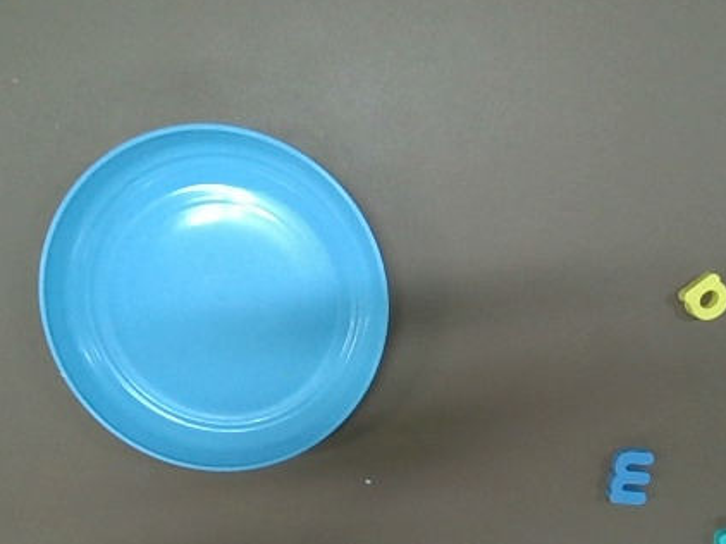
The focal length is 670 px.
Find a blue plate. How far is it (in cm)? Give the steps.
Location: (212, 281)
Endpoints: (40, 296), (386, 296)
Size in the image = 386 - 40 = 346 px
True size: about 19.6 cm
Depth = focal length * true size / size in the image = 670 * 19.6 / 346 = 38.0 cm
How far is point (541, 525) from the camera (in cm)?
44.0
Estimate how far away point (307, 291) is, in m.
0.39
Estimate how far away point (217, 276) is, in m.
0.39
